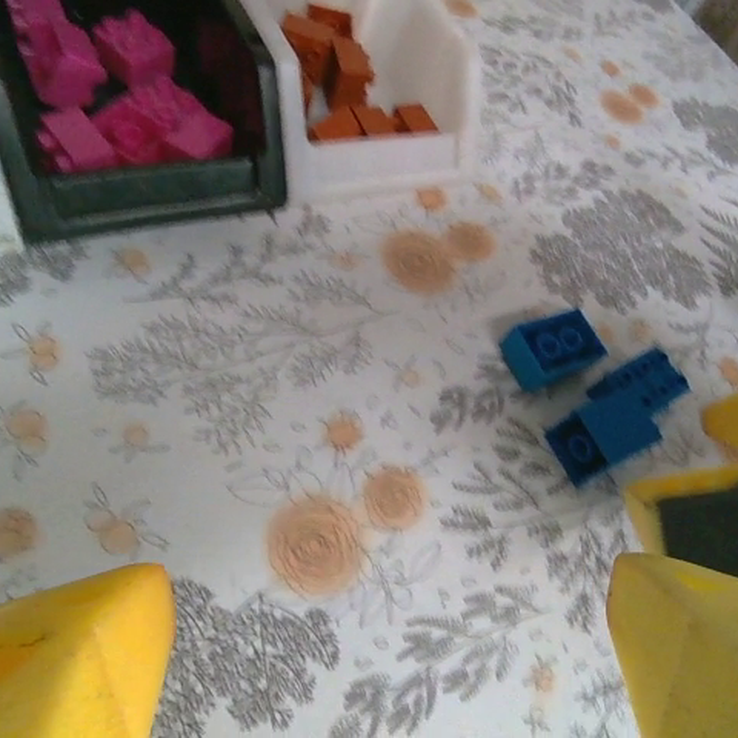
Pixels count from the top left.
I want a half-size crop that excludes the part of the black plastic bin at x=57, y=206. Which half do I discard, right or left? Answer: left
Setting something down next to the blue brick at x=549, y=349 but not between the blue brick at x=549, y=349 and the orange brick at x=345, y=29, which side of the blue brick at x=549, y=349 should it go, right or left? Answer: right
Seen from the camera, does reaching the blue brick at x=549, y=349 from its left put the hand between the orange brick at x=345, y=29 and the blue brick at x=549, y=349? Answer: yes
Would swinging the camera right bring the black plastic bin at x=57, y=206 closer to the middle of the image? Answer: no
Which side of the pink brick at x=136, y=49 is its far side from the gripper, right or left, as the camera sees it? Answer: left
